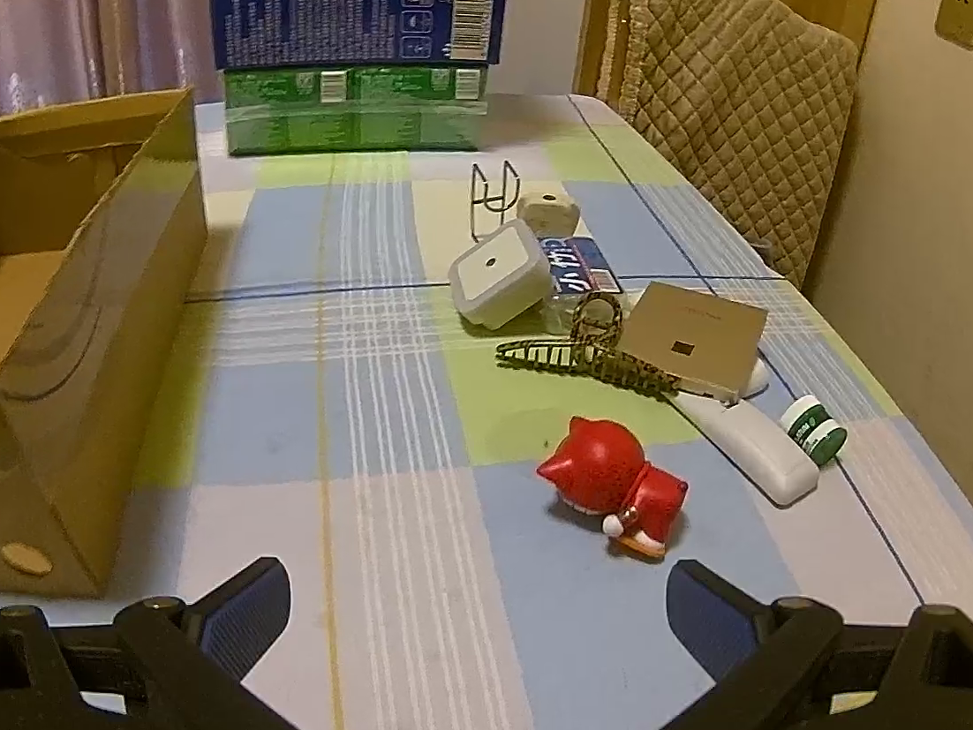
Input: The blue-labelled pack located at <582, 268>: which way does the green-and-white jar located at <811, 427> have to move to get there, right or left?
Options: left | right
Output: left
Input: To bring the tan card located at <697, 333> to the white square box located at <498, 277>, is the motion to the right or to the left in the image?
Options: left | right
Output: left
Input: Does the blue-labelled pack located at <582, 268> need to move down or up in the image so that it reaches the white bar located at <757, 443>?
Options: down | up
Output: down
